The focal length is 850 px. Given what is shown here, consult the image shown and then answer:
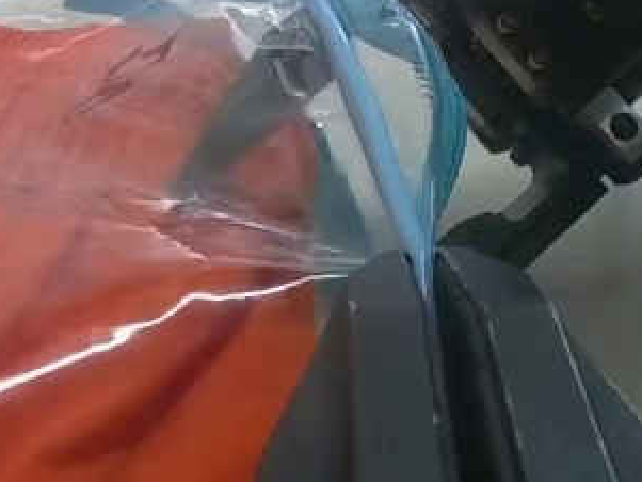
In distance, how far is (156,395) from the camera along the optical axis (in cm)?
14.5

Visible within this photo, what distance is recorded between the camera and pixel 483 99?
0.586 feet

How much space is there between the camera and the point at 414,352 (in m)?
0.071

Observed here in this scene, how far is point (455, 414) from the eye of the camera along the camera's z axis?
0.071 meters

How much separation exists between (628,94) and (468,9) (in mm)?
38

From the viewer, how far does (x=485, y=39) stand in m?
0.166

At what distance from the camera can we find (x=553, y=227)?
0.609 feet

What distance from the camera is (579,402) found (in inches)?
2.63

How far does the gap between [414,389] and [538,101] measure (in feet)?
0.378

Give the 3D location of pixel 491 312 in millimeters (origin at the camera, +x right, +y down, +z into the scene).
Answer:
(15, 6, 76)

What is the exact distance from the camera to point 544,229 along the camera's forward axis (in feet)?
0.608

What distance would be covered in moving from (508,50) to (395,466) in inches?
4.77

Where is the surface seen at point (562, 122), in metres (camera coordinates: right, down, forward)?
(0.049, -0.024, 0.171)

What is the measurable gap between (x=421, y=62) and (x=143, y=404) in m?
0.077

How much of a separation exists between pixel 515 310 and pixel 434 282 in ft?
0.042

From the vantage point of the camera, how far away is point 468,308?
0.078 metres

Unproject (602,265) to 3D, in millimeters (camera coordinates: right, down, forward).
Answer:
(76, 7, 227)
